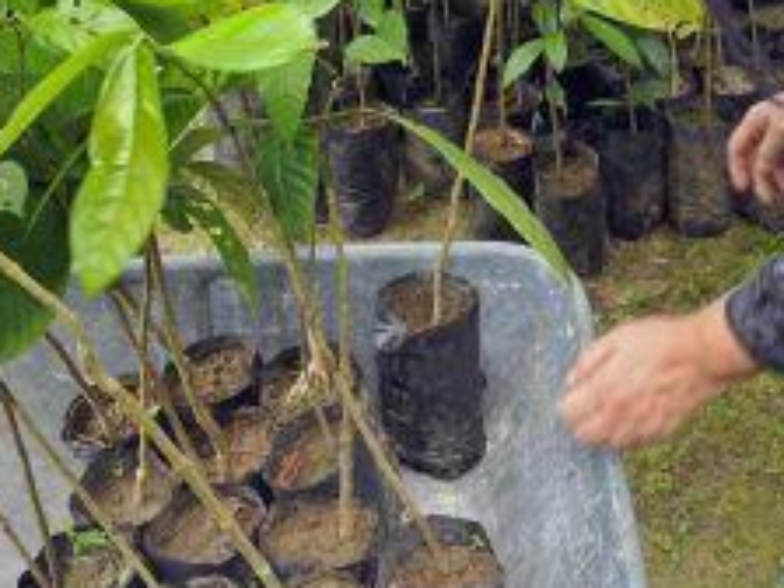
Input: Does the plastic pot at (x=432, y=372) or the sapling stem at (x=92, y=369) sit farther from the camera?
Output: That's the plastic pot.
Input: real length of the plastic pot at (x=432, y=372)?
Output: It measures roughly 0.6 feet.
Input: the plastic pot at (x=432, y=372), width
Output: My estimate is 0.3 feet.
